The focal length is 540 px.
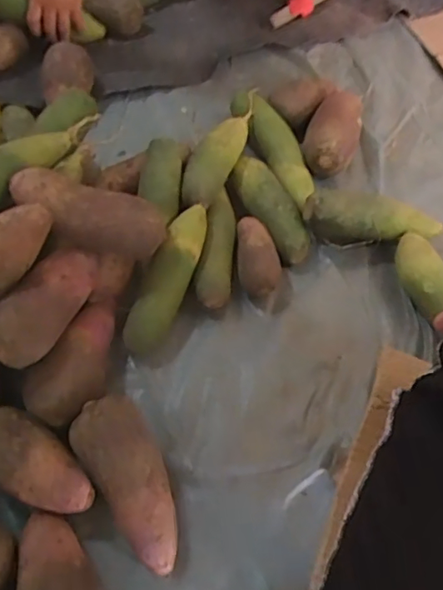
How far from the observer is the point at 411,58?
38.84 inches

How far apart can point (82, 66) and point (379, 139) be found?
1.595ft

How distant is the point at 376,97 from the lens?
36.57 inches

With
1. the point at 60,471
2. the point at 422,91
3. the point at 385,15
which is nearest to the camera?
the point at 60,471

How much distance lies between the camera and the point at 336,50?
987 mm

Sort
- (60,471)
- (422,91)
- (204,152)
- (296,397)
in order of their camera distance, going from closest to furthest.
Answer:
1. (60,471)
2. (296,397)
3. (204,152)
4. (422,91)

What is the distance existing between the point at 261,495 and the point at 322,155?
18.25 inches

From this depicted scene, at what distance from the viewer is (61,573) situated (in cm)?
48.1

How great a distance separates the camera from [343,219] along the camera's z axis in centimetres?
69.1

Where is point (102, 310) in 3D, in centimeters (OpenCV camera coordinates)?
(-14.0, 1.8, 63.4)

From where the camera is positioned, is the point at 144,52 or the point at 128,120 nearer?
the point at 128,120

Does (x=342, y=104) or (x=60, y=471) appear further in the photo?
(x=342, y=104)

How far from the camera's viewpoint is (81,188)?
1.993 feet

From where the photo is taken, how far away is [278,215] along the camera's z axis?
72.0 centimetres

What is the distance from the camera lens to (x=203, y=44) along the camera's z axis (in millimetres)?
982

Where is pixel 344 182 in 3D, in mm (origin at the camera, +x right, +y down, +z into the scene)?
(183, -168, 805)

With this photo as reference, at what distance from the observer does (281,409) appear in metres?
0.630

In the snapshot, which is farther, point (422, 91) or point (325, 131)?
point (422, 91)

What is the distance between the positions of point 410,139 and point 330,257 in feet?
0.903

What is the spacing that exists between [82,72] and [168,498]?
667mm

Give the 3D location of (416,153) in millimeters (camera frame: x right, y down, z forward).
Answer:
(302, -218, 836)

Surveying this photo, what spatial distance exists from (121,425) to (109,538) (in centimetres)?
11.7

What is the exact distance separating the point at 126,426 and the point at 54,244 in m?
0.219
